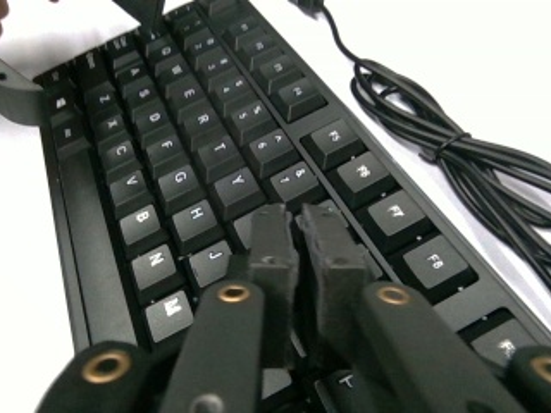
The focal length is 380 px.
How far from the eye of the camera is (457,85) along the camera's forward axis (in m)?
0.177

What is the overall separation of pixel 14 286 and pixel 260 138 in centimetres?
12.1

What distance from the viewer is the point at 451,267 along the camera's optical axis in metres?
0.111

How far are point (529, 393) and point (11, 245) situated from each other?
0.191 meters

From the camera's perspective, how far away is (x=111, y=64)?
7.64 inches

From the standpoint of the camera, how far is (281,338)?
71mm

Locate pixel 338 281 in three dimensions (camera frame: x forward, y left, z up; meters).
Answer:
(0.070, -0.012, -0.014)

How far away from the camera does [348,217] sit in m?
0.128

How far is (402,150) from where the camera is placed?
16.1 cm

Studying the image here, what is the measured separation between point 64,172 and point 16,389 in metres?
0.086

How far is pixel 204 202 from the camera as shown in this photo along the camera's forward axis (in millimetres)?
137

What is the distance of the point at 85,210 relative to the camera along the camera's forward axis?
146 millimetres

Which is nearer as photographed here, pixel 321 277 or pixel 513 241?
pixel 321 277

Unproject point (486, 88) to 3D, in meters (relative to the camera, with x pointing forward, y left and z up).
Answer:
(0.174, -0.095, 0.053)

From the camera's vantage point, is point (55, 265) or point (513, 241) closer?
point (513, 241)

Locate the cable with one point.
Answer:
(484, 172)

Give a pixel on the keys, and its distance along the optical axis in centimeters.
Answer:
(174,164), 14.9 centimeters

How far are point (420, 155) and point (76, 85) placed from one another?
0.572 ft
